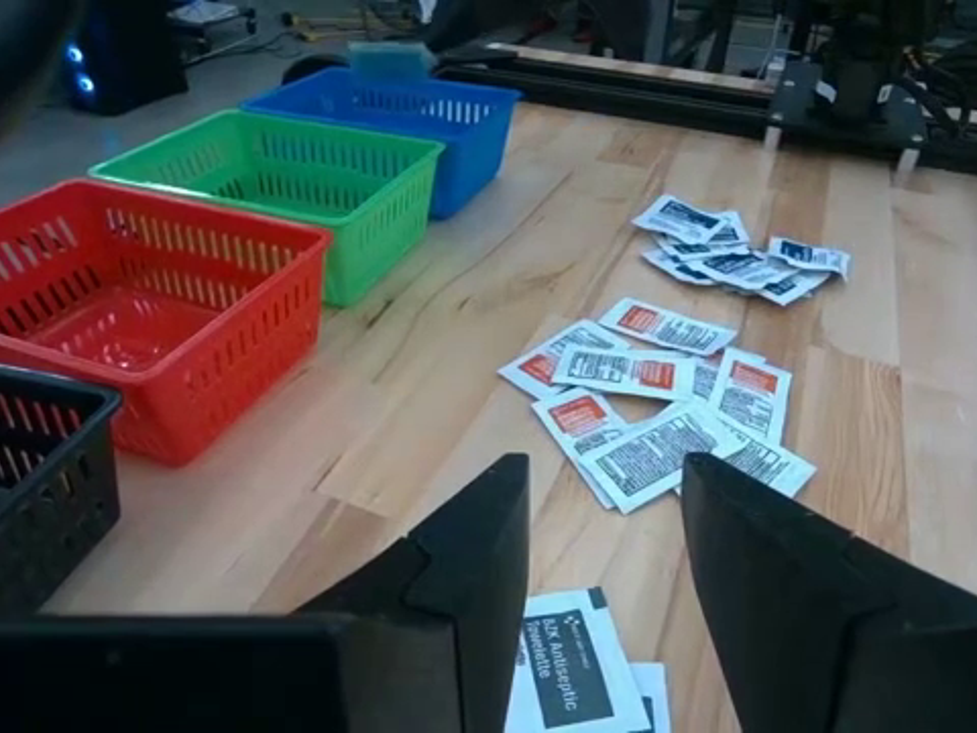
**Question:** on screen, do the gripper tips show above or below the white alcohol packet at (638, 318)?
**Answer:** below

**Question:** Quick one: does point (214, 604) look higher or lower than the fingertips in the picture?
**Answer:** lower

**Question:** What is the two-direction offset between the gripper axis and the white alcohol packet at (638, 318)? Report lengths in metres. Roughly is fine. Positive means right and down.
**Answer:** (0.03, 0.04)

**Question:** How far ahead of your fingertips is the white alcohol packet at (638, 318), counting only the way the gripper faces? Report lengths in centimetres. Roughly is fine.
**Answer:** 24

